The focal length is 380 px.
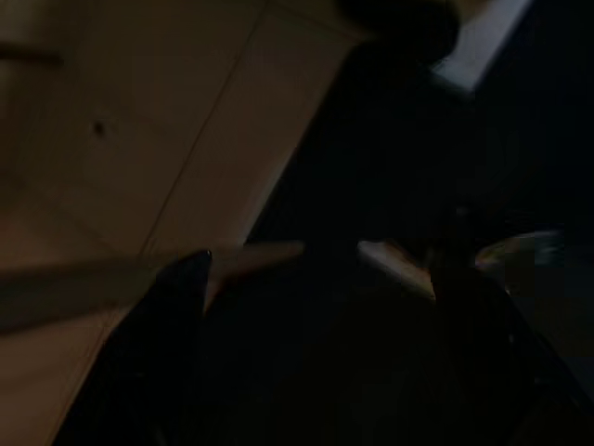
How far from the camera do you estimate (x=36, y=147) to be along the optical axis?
828 millimetres

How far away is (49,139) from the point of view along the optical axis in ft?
2.688

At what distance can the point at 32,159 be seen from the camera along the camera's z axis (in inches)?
32.75

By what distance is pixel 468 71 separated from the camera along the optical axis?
1.905ft

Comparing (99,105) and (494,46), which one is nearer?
(494,46)

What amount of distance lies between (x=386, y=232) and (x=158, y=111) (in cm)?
51.6

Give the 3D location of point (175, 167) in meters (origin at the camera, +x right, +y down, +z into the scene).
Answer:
(-0.247, -0.106, 0.750)

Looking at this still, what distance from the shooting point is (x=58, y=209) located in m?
0.823

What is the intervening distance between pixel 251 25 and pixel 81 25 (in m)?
0.403

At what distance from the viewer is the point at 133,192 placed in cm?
78.1

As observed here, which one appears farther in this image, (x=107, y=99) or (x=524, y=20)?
(x=107, y=99)

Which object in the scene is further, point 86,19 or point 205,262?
point 86,19

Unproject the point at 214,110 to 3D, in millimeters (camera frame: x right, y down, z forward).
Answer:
(-163, -211, 720)

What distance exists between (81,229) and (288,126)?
1.668 ft

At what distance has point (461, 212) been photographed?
58.8 cm

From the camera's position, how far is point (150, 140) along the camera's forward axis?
77.1cm

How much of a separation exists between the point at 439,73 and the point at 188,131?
18.35 inches

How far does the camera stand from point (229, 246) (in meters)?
0.705

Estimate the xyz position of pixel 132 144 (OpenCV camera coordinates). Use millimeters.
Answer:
(-349, -159, 782)

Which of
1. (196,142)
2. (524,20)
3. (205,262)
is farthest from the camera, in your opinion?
(196,142)

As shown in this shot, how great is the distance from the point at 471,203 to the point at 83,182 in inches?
30.15

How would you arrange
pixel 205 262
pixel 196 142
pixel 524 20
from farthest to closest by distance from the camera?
pixel 196 142, pixel 524 20, pixel 205 262

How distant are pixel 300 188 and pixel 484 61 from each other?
0.348 m
